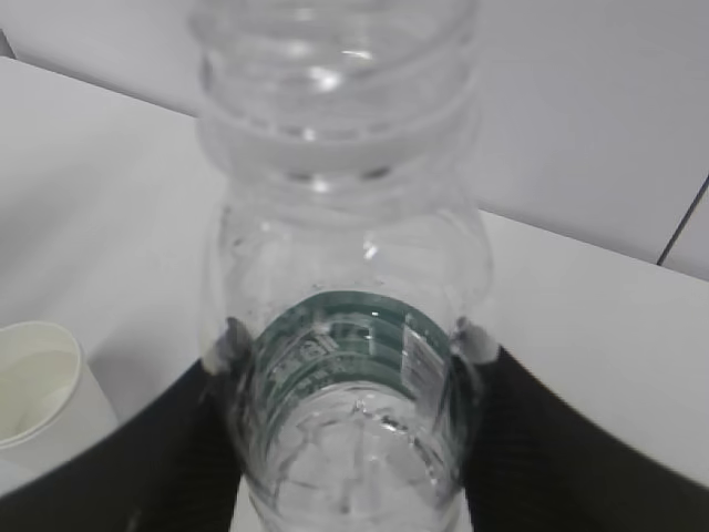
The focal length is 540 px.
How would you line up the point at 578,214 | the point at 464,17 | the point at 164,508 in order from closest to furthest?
the point at 164,508, the point at 464,17, the point at 578,214

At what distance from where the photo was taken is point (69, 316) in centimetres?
42.2

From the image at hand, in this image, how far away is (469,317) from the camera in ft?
1.298

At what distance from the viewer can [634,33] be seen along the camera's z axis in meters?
0.338

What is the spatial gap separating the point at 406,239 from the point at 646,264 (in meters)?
0.187

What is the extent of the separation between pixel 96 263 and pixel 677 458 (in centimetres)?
44.4

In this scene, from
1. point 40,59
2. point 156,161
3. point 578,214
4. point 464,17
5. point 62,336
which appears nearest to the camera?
point 62,336

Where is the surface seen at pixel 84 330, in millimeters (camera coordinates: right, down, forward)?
(-205, 64, 413)

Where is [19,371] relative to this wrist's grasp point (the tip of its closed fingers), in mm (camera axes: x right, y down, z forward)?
(-187, 45, 184)

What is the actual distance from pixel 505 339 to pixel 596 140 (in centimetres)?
16.0

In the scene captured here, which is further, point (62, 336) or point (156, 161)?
point (156, 161)

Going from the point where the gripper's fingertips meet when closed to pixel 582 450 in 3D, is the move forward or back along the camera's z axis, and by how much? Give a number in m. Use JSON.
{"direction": "back", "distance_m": 0.048}

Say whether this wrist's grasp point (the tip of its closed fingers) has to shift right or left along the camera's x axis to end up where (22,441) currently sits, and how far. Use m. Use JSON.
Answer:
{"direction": "left", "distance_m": 0.161}

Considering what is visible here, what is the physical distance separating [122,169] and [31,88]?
0.220 metres

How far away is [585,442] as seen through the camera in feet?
0.246

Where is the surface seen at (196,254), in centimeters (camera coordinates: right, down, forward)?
(-13.5, 0.7, 45.8)

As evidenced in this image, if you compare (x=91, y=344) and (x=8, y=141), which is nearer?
(x=91, y=344)

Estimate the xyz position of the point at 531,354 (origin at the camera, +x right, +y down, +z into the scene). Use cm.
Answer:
(12.1, 7.5, 38.0)

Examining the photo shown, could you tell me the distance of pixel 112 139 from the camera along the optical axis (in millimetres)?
573

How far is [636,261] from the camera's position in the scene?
16.90 inches

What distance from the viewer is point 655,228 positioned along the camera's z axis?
1.418ft

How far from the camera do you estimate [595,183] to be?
42.7cm

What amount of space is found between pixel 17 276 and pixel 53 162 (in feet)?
0.490

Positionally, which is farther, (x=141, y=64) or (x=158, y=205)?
(x=141, y=64)

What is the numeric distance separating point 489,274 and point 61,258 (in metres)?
0.355

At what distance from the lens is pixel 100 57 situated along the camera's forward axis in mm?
620

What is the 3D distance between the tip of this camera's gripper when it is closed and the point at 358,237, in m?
0.305
